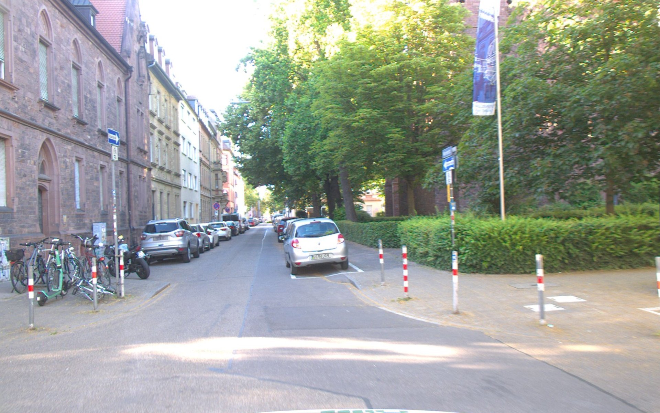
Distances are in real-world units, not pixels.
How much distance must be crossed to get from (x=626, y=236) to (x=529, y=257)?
2.49 meters

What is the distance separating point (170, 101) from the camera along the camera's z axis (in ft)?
144

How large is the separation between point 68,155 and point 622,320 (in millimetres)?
19516

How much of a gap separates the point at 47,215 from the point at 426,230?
45.6 feet

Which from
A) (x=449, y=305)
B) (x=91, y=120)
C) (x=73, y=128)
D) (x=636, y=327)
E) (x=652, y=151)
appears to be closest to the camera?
(x=636, y=327)

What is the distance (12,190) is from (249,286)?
8.87 m

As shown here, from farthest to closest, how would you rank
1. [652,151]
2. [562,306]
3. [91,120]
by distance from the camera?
[91,120]
[652,151]
[562,306]

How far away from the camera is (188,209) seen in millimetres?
51046

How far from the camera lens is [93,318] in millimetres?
9821

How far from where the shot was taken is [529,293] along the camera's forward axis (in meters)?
10.2

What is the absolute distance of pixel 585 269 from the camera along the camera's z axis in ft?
41.1

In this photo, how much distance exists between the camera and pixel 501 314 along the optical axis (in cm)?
873

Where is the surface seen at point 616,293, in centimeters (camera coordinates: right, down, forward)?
(496, 152, 978)

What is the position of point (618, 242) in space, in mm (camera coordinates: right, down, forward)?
(6614, 876, 12985)

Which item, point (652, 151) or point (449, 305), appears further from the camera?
point (652, 151)

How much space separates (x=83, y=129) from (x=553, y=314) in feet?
67.8

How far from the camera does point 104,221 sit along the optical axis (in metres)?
25.6

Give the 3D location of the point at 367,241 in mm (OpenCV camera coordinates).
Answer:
(1444, 1650, 25004)

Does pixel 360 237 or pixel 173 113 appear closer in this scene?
pixel 360 237

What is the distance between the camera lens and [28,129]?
1788 cm

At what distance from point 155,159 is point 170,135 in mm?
6376

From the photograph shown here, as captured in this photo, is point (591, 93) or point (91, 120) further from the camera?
point (91, 120)

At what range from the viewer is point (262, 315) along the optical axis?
8979 mm
